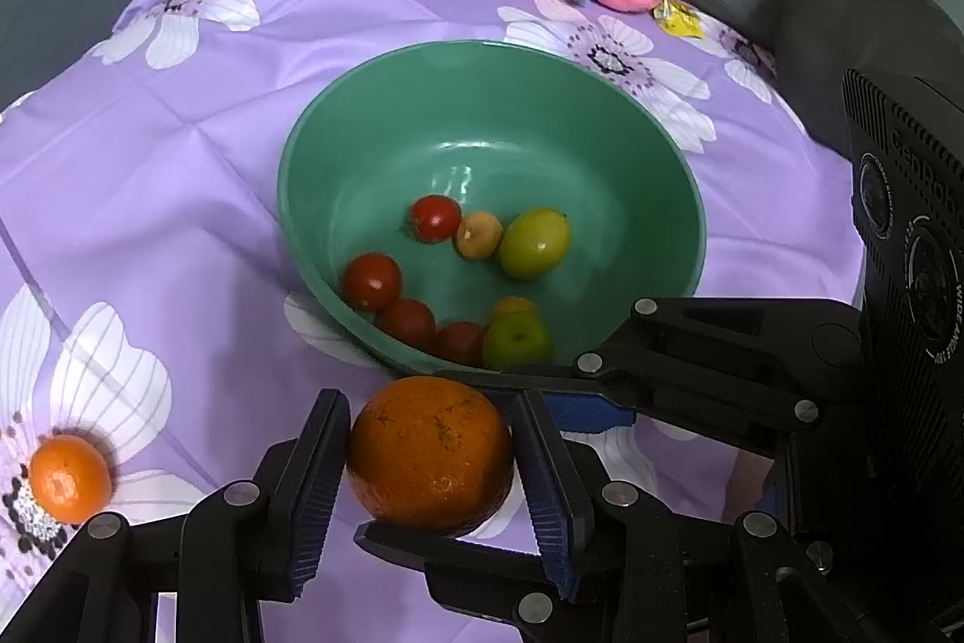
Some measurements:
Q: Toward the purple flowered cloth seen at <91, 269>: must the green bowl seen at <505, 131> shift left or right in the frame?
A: Left.
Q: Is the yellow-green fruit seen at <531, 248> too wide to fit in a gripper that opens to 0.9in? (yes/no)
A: Yes.
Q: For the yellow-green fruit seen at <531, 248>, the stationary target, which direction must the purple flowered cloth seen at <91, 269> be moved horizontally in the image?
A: Right.
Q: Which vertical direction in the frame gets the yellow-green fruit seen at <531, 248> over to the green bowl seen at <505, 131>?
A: Up.
